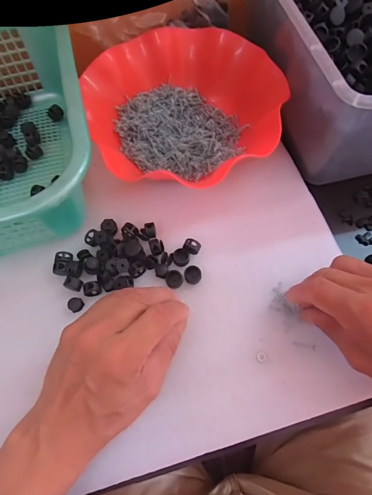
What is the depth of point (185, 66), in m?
0.338
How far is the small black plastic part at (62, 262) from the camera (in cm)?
31.5
